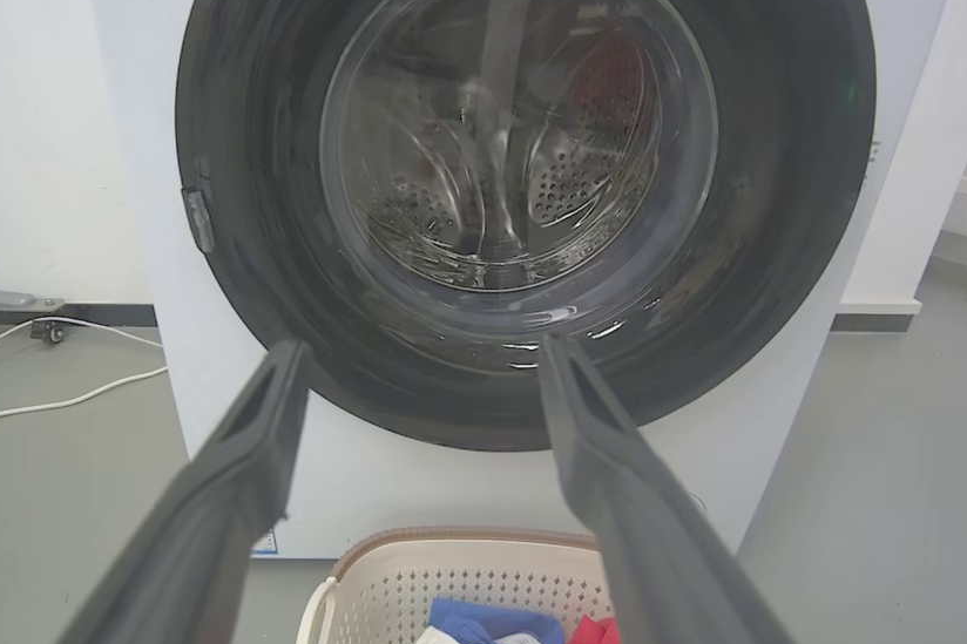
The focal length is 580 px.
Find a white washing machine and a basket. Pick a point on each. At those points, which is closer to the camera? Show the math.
White washing machine: at (493, 123), depth: about 47.4 cm
Basket: at (514, 569), depth: about 55.6 cm
Depths: 47.4 < 55.6
Answer: white washing machine
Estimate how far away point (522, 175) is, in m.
0.498
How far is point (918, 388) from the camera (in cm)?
102.3
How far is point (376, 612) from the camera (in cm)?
54.9
